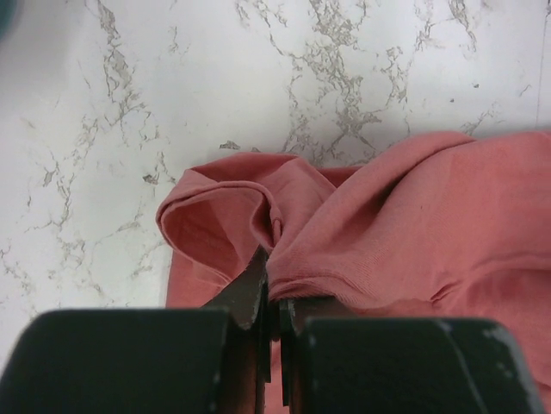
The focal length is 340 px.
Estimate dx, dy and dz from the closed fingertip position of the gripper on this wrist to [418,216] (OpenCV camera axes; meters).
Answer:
(0.066, -0.015, 0.008)

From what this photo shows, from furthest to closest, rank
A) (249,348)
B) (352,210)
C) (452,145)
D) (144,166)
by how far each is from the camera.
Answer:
1. (144,166)
2. (452,145)
3. (352,210)
4. (249,348)

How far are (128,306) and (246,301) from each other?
200 millimetres

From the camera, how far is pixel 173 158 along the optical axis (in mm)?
245

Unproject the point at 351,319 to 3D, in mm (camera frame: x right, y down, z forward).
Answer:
(7, 11, 33)

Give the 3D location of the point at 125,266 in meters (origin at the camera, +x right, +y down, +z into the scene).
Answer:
(-0.114, 0.042, 0.246)

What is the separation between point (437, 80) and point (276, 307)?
0.247 meters

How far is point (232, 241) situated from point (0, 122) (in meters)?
0.188

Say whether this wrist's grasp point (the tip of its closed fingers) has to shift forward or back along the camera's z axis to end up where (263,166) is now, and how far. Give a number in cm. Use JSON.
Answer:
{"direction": "forward", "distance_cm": 7.5}

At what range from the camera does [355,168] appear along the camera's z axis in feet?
0.811

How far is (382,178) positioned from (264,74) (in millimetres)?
136

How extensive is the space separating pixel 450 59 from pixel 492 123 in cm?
5.9

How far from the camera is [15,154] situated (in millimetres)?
238

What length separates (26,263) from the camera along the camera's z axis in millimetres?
241

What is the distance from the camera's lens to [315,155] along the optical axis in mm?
252

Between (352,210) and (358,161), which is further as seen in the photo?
(358,161)

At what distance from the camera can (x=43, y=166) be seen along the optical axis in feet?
0.785

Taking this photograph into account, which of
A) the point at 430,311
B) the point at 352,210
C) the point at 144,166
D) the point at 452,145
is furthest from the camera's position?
the point at 144,166

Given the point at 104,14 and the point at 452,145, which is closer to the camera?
the point at 452,145

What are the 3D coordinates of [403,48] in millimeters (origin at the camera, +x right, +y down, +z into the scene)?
(93, -121, 254)

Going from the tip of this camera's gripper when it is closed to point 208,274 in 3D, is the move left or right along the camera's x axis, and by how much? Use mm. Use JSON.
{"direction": "left", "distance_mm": 47}

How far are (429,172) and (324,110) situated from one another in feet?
0.347

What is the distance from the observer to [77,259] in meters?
0.243

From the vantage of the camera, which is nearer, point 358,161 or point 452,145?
point 452,145

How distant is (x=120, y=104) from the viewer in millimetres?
241

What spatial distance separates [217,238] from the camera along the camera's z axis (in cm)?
21.3

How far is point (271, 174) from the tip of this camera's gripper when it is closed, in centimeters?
7.4
